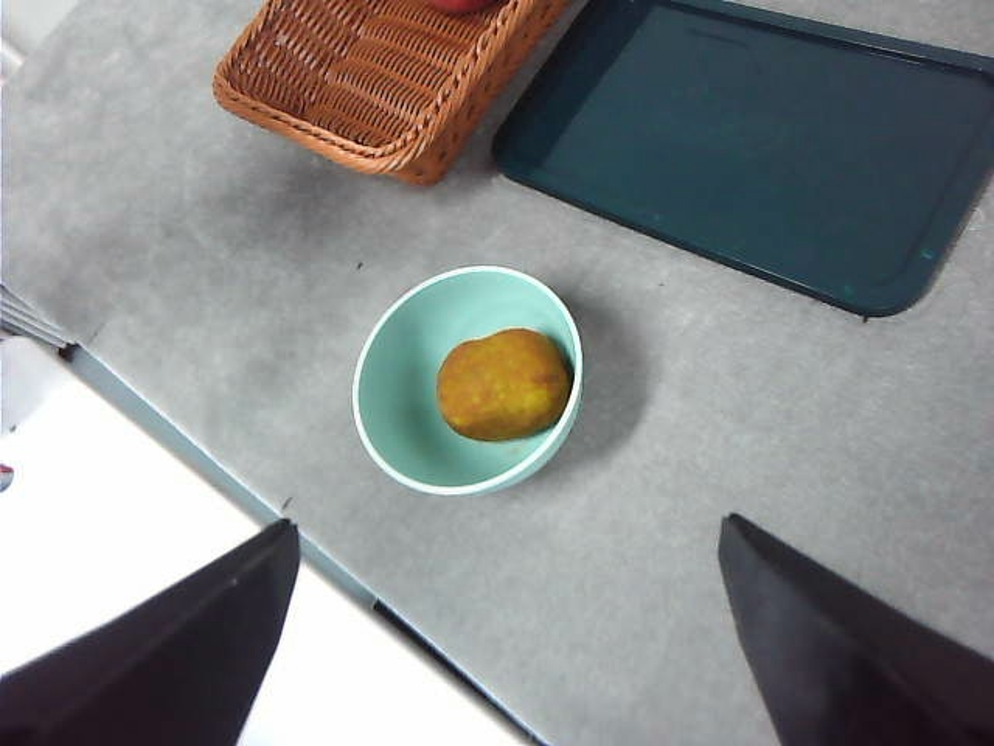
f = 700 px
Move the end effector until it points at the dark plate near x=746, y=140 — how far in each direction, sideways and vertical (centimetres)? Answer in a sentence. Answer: Depth aside, aligning with the dark plate near x=746, y=140 needs a move of 13.6 cm to the right and 4.9 cm up.
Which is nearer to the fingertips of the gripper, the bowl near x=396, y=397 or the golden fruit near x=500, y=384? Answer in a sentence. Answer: The hand is nearer to either the bowl near x=396, y=397 or the golden fruit near x=500, y=384, and that one is the golden fruit.
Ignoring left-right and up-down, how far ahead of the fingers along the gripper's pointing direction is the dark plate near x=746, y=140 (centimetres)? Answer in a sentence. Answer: Looking down the gripper's axis, the fingertips are behind the dark plate near x=746, y=140 by 32.1 cm.
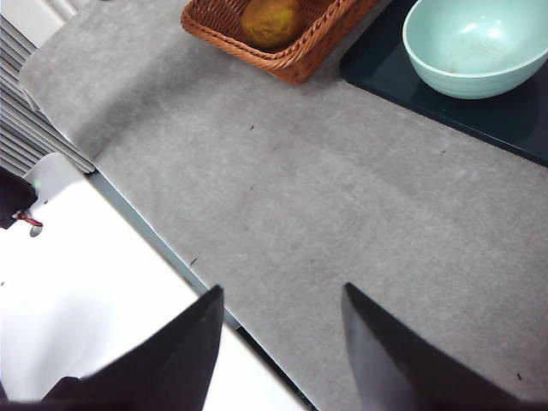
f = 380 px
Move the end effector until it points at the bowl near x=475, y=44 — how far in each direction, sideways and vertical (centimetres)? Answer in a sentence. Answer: Depth aside, aligning with the bowl needs a move of 18.4 cm to the right and 8.1 cm up.
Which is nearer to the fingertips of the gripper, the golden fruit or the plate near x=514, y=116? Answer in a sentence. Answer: The hand is nearer to either the golden fruit or the plate, and that one is the plate.
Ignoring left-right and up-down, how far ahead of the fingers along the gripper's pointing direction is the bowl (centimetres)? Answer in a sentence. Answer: Looking down the gripper's axis, the fingertips are behind the bowl by 29.2 cm.
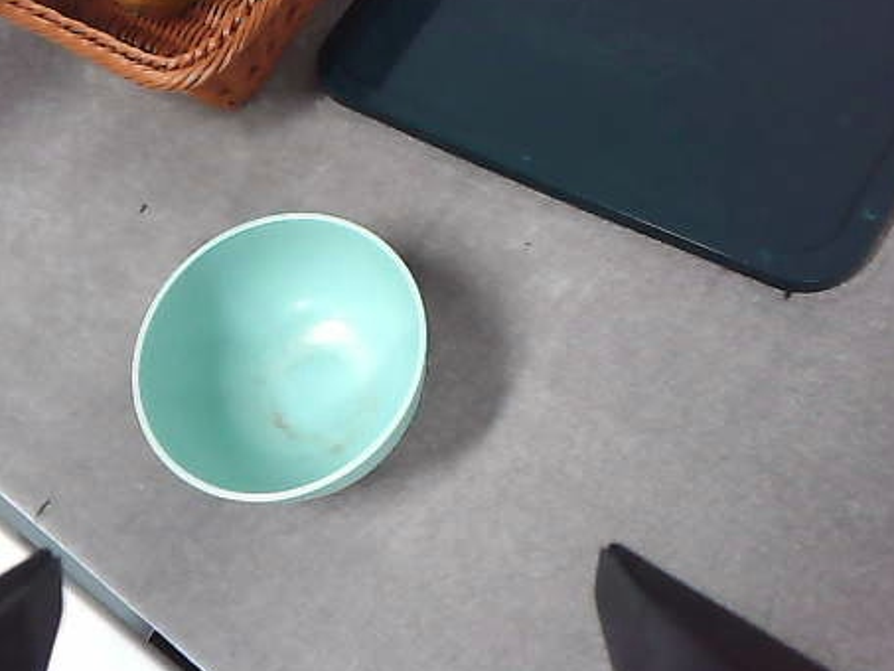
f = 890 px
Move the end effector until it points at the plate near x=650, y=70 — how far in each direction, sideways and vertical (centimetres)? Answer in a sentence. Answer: Depth aside, aligning with the plate near x=650, y=70 needs a move of 14.3 cm to the right and 5.0 cm up.
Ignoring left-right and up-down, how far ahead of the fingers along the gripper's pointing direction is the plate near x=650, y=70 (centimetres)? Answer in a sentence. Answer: Looking down the gripper's axis, the fingertips are behind the plate near x=650, y=70 by 31.5 cm.
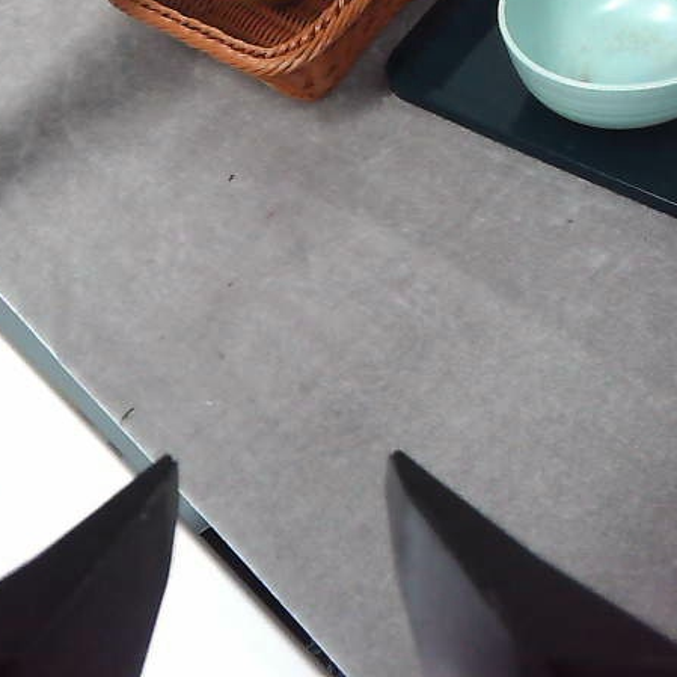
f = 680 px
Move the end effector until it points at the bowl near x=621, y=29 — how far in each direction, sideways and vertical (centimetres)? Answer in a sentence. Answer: Depth aside, aligning with the bowl near x=621, y=29 needs a move of 18.3 cm to the right and 8.2 cm up.
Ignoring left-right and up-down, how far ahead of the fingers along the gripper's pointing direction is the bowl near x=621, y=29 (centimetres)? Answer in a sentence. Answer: Looking down the gripper's axis, the fingertips are behind the bowl near x=621, y=29 by 29.2 cm.
